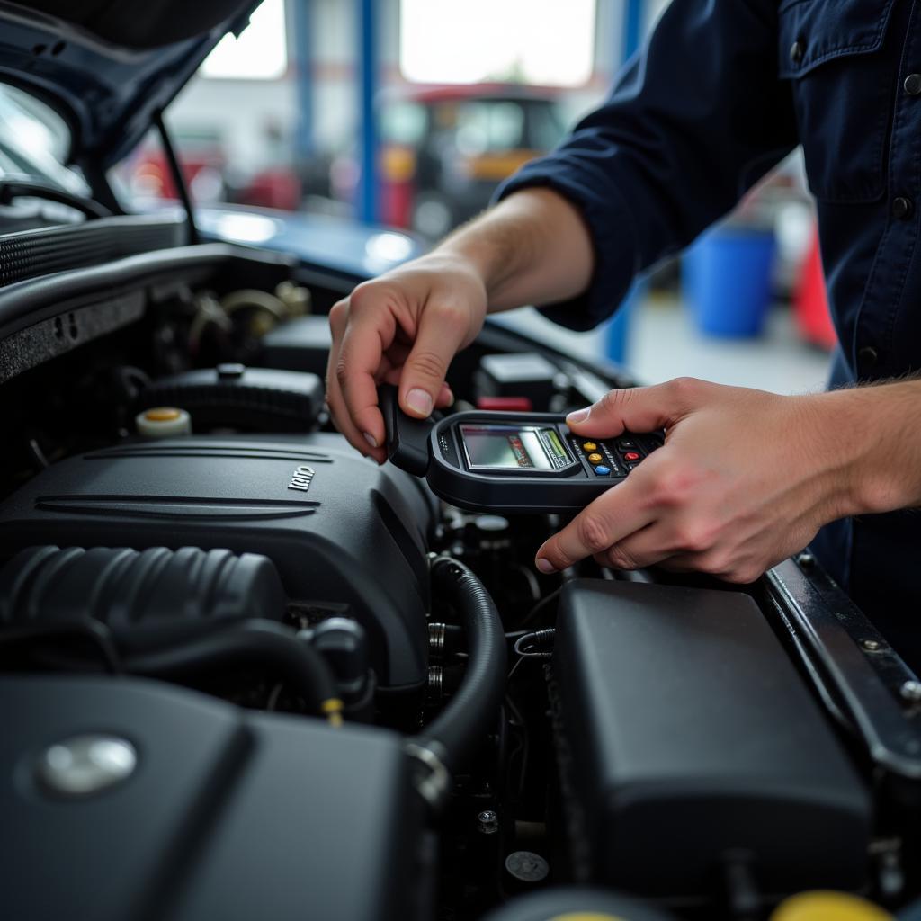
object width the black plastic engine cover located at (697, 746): 22.5 centimeters
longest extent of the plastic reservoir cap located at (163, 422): 6.8 centimeters
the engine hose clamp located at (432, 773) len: 5.5 centimeters
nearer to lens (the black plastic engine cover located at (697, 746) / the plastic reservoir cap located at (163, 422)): the black plastic engine cover
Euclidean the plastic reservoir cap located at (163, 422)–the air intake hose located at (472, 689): 59.8 centimeters
